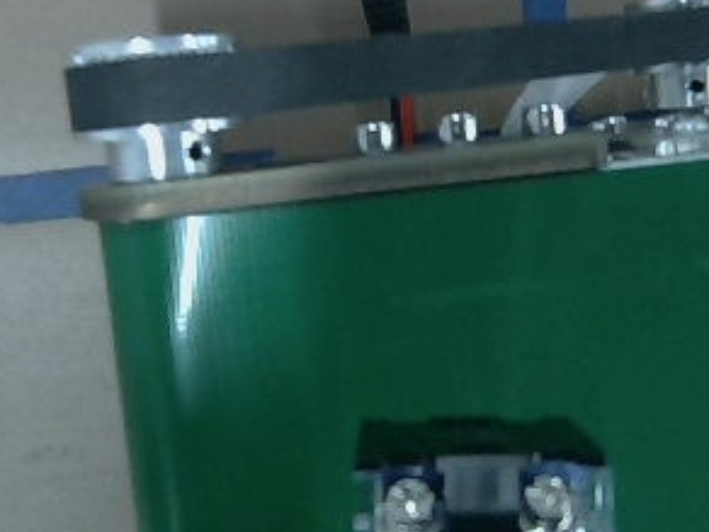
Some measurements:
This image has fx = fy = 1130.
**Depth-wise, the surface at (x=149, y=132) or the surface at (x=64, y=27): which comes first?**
the surface at (x=149, y=132)

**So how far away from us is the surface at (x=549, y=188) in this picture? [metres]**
about 0.177 m

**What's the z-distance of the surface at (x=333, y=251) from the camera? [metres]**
about 0.173 m

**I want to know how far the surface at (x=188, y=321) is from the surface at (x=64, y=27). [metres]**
about 0.089 m

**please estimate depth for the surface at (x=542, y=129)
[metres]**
about 0.183 m

